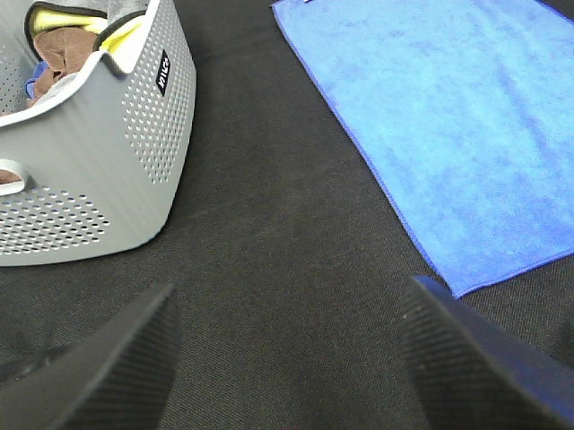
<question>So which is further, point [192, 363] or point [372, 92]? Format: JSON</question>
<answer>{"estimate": "point [372, 92]"}</answer>
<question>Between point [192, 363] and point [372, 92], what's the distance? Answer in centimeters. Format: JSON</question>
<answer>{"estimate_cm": 35.9}</answer>
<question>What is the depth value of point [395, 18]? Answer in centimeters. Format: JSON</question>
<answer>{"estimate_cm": 60.9}</answer>
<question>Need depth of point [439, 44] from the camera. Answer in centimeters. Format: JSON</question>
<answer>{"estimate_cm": 56.3}</answer>
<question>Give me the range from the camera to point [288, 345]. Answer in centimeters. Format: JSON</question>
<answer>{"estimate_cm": 36.4}</answer>
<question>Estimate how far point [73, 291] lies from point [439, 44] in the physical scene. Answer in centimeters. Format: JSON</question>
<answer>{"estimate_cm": 50.7}</answer>
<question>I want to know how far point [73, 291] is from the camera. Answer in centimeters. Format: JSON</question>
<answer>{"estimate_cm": 42.8}</answer>
